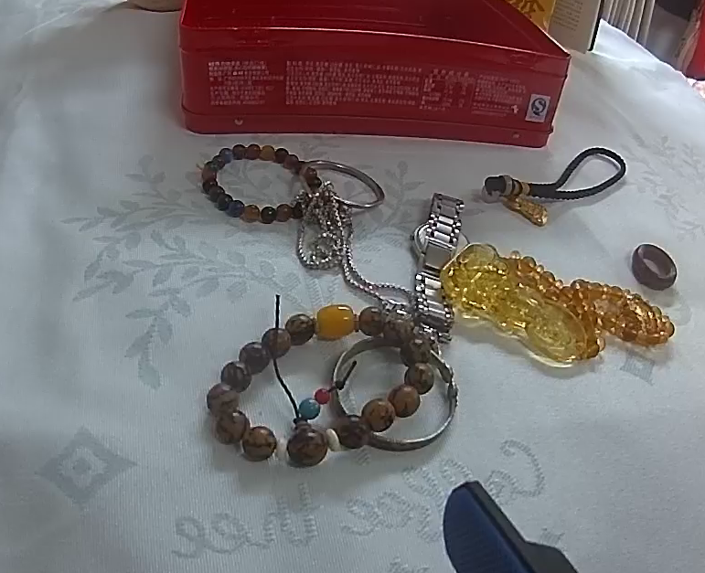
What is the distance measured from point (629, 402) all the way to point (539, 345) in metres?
0.049

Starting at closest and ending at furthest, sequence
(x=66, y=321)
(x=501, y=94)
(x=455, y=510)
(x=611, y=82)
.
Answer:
(x=455, y=510) < (x=66, y=321) < (x=501, y=94) < (x=611, y=82)

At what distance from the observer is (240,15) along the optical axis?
483mm

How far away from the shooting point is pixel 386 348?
226 mm

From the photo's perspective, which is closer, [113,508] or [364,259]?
[113,508]

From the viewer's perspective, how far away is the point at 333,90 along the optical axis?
320 mm

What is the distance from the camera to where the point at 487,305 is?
248 mm

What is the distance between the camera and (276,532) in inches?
6.46

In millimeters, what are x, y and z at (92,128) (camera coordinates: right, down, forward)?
(-159, -105, 320)

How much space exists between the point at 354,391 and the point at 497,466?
0.061m

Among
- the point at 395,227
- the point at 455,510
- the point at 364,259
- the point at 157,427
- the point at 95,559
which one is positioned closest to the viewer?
the point at 455,510

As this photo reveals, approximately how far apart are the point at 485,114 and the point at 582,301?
148 mm

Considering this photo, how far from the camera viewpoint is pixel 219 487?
0.172 m

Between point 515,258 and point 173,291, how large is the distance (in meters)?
0.165

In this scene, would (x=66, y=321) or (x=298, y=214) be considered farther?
(x=298, y=214)

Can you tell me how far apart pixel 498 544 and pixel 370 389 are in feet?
0.408

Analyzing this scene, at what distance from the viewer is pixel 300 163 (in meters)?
0.302

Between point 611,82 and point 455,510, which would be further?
point 611,82

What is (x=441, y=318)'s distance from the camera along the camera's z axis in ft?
0.760

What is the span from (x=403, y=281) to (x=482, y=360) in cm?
5.2

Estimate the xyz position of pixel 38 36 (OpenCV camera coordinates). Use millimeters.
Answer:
(-282, -251, 440)

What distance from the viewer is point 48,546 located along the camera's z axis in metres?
0.144

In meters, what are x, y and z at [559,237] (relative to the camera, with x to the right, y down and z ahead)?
(0.117, -0.029, 0.300)
